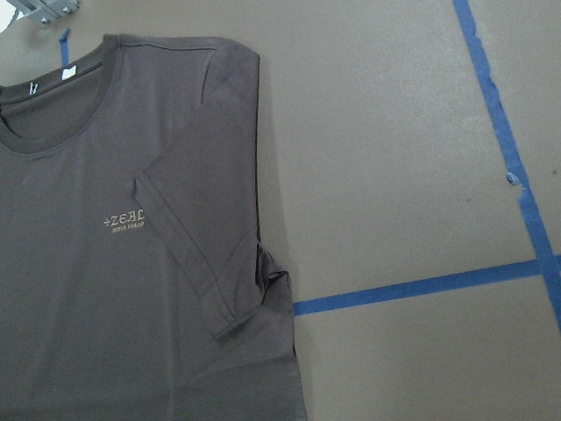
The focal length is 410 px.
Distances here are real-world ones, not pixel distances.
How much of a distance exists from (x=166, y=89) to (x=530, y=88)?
1.021 ft

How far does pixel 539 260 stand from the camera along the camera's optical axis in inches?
10.11

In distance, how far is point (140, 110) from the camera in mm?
403

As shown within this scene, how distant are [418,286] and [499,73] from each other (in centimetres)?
16.4

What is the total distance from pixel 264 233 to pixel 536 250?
0.624 feet

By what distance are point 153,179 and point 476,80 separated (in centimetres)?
28.1

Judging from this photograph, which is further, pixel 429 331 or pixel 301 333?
pixel 301 333

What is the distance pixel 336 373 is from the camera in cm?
28.4

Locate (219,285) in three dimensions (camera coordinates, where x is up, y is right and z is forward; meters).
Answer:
(-0.061, -0.050, 0.325)

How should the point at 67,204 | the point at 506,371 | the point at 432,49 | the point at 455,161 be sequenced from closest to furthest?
1. the point at 506,371
2. the point at 455,161
3. the point at 432,49
4. the point at 67,204

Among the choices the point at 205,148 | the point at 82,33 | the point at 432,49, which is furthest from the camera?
the point at 82,33

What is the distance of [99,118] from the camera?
420mm

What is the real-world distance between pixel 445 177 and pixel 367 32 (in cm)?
14.1

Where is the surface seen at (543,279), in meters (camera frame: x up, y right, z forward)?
(-0.044, 0.164, 0.254)

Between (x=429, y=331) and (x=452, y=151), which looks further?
(x=452, y=151)

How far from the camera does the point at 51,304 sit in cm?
38.5

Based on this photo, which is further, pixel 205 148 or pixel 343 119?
pixel 205 148

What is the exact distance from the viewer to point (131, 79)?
41.7 centimetres

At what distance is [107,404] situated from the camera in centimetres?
33.9

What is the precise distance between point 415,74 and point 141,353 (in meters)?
0.316

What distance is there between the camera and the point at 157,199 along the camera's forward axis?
1.214 feet

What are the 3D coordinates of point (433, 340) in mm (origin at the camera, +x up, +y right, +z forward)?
(-87, 100, 267)

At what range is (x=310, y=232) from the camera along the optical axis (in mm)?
314
